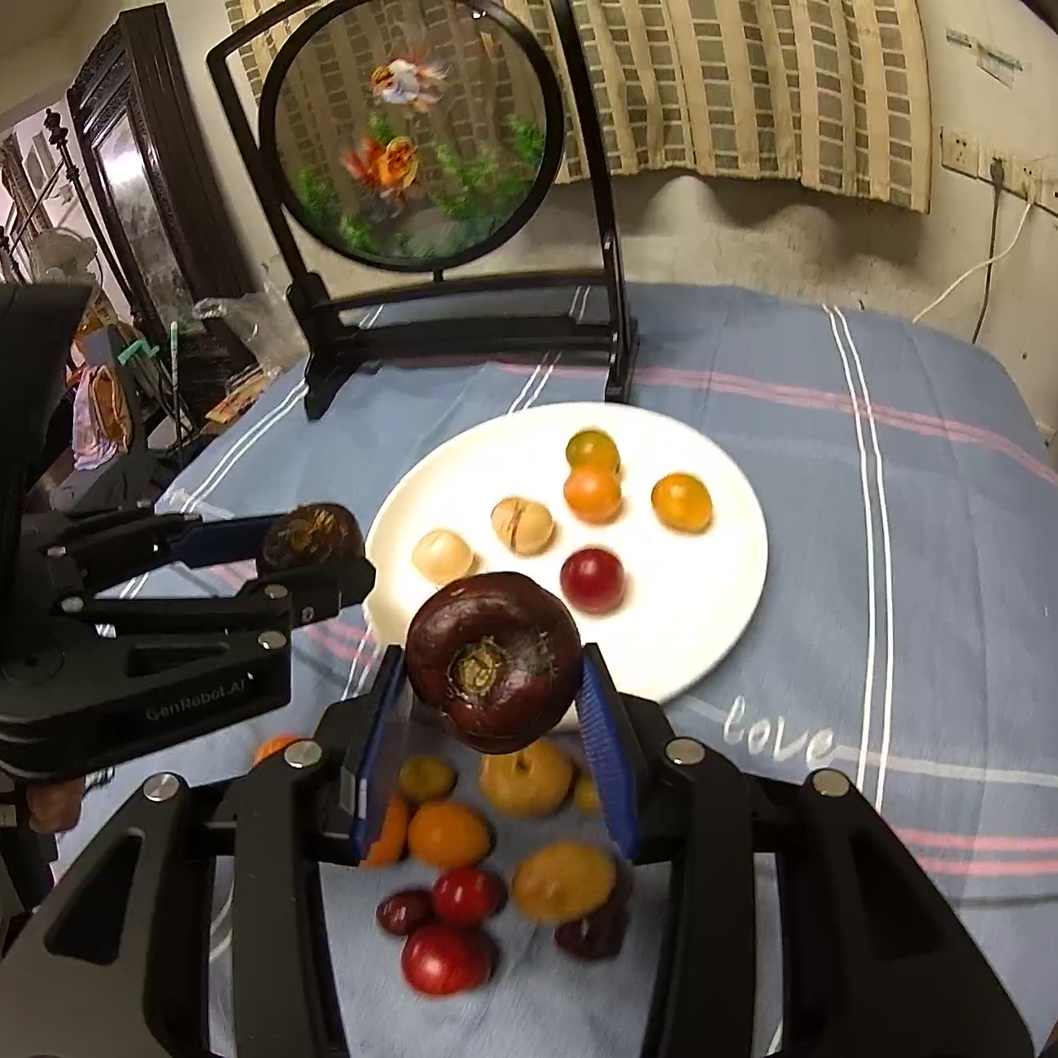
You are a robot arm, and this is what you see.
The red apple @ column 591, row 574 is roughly 3.6 cm across.
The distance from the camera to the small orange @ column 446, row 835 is 20.5 cm.
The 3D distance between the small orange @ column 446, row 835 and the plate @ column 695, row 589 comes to 19.4 cm.
